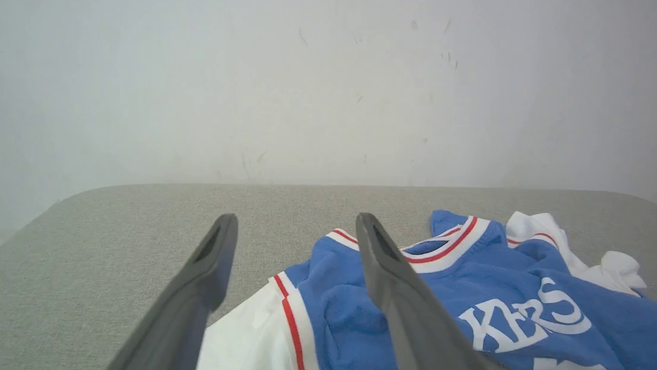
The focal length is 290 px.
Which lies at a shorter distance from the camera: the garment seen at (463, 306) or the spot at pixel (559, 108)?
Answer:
The garment seen at (463, 306).
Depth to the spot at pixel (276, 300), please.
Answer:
244 mm.
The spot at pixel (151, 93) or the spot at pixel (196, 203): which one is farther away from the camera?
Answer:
The spot at pixel (151, 93).
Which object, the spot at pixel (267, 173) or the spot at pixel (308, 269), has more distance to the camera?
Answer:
The spot at pixel (267, 173).
